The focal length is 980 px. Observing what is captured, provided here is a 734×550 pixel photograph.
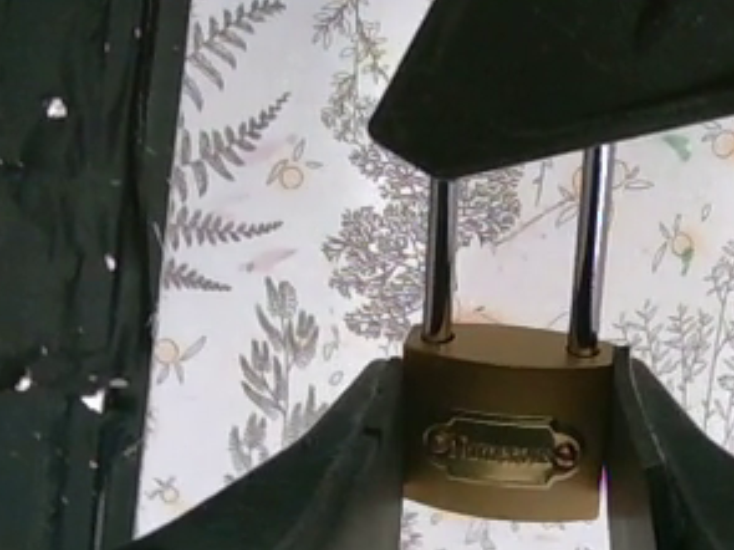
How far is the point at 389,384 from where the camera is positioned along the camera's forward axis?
132 millimetres

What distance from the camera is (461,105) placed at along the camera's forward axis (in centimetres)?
11.6

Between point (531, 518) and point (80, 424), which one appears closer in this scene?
point (531, 518)

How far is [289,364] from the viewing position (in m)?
0.348

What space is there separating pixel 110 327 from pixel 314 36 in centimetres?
12.0

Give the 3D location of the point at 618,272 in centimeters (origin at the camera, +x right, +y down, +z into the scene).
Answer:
(9.0, -0.1, 34.3)

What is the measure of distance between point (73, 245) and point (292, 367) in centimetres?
8.2

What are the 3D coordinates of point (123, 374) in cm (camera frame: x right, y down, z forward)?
(-8.1, 3.4, 35.0)

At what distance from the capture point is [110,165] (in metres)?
0.334

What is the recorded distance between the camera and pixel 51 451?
35.5 cm

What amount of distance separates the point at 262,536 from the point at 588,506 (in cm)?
6.9

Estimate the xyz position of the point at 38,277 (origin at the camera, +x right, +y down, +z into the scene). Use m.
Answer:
(-0.107, 0.001, 0.342)

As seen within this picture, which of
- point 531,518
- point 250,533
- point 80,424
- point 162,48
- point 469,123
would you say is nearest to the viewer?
point 250,533

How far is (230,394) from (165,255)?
0.174 ft

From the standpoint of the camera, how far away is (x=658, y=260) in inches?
13.49

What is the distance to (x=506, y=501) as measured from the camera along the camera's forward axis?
0.141m

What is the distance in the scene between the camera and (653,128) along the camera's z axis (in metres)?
0.110

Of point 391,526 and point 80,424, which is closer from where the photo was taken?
point 391,526

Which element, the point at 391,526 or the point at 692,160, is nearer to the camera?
the point at 391,526

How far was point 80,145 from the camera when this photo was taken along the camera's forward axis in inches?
13.10

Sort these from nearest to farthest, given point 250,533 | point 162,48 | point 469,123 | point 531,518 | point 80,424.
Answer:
point 250,533, point 469,123, point 531,518, point 162,48, point 80,424

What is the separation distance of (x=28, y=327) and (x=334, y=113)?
0.408ft

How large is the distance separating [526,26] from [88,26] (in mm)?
245
